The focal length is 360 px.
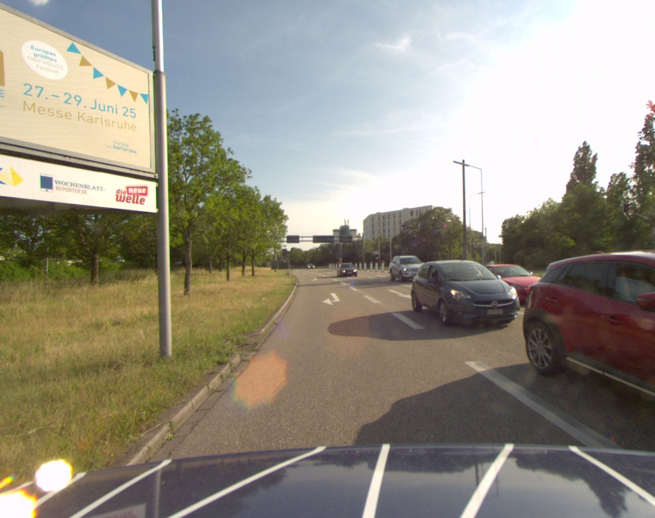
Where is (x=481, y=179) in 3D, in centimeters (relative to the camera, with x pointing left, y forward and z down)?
(-1232, 2708, -625)

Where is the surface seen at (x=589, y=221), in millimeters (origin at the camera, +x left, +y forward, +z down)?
(-30722, 37990, -4352)

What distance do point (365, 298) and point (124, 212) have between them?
38.1 ft

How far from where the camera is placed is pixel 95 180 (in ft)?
17.5

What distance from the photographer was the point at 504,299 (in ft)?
23.6

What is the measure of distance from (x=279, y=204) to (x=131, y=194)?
34.6 m

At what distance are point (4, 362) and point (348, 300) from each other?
414 inches

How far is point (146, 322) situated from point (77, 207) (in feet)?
25.1

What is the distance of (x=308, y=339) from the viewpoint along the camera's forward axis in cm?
832

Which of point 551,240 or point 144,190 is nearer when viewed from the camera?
point 144,190

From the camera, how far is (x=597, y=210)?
41144mm

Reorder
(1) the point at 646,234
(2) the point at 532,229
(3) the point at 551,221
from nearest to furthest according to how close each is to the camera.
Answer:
(1) the point at 646,234 < (3) the point at 551,221 < (2) the point at 532,229

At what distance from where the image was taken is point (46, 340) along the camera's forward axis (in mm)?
9316

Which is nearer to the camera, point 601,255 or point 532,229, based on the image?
point 601,255

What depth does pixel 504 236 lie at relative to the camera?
66995mm

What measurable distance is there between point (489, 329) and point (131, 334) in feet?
28.9

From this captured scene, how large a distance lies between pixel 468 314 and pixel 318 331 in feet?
12.2

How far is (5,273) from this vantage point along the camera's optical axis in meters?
36.6

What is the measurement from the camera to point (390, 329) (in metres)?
8.41

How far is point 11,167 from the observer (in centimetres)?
470

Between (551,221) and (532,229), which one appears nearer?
(551,221)

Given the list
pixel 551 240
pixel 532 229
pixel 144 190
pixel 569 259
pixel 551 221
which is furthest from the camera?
pixel 532 229

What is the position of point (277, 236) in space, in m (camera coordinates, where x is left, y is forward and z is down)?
(5.75, 48.79, -2.82)
